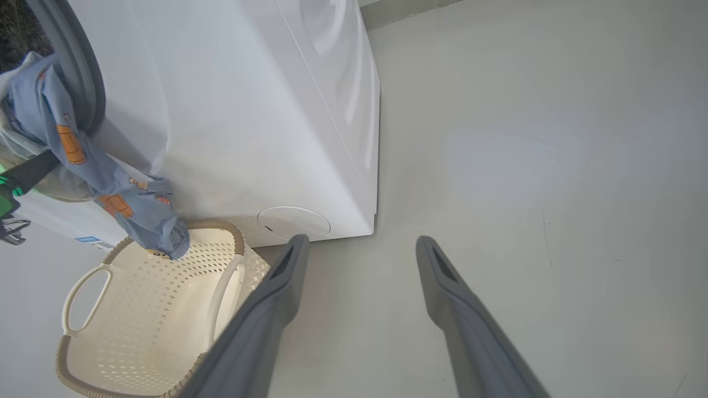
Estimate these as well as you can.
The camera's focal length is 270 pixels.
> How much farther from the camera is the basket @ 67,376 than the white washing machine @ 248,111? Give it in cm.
Around 7.9 cm, I think.
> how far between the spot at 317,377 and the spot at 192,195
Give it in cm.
Straight line: 28.2 cm.
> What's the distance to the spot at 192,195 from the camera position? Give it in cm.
Roughly 34.5 cm from the viewpoint.
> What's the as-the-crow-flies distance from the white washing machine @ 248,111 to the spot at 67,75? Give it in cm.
Roughly 16.8 cm.
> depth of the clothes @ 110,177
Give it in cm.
26.9 cm from the camera.
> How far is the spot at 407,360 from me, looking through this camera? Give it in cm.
The depth is 32.0 cm.
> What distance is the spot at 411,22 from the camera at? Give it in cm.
Maybe 83.1 cm.
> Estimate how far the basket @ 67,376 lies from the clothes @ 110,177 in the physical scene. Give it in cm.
About 26.9 cm, straight-line.
